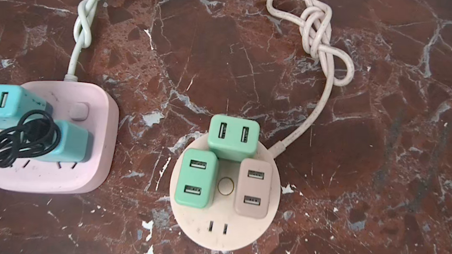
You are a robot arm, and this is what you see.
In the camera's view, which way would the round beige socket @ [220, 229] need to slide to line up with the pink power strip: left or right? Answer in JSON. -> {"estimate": "left"}
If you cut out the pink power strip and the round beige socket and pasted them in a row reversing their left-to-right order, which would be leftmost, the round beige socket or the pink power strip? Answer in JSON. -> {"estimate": "the round beige socket"}
